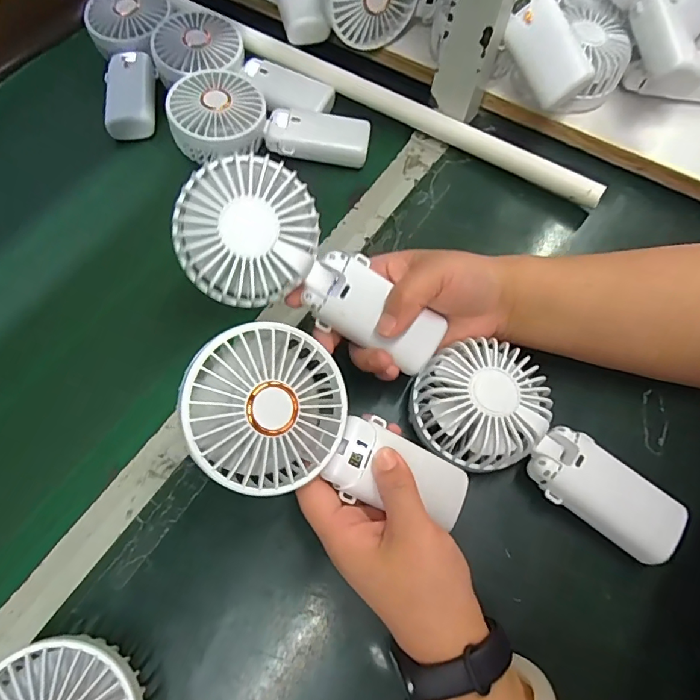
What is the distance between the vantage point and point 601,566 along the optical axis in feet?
1.058

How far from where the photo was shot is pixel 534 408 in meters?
0.319

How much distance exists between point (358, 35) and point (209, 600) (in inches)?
20.36

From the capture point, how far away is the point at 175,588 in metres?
0.286

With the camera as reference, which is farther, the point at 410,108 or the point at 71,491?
the point at 410,108

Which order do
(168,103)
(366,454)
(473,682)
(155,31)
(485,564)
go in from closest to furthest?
(473,682), (366,454), (485,564), (168,103), (155,31)

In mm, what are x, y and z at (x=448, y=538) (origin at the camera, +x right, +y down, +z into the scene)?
(50, 98, 249)

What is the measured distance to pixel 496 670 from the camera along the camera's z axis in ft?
0.747

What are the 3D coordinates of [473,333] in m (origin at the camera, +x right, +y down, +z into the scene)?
(0.084, -0.010, 0.341)

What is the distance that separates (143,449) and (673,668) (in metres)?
0.367

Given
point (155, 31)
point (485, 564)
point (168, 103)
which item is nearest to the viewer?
point (485, 564)

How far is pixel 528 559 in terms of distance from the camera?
1.047ft

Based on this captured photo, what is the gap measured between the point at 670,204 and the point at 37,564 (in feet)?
1.907

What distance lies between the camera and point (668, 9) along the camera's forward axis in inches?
17.33

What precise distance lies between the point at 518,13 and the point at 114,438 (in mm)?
462

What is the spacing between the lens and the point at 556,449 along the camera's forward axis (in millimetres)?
329

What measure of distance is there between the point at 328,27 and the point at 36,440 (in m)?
0.458

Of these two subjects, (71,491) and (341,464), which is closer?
(341,464)

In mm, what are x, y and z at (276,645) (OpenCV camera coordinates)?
(-44, 179, 279)

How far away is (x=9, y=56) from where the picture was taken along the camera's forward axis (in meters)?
0.502

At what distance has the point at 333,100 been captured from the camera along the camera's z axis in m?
0.490

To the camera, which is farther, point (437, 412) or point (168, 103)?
point (168, 103)

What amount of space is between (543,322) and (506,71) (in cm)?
28.0
